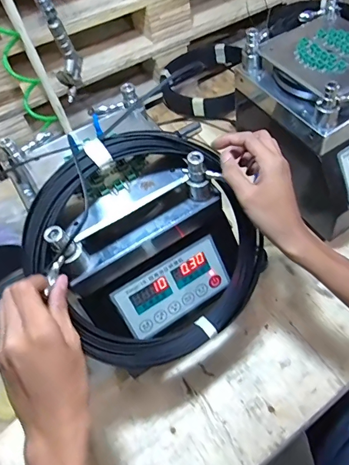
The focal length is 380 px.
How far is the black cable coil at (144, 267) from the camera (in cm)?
47.4
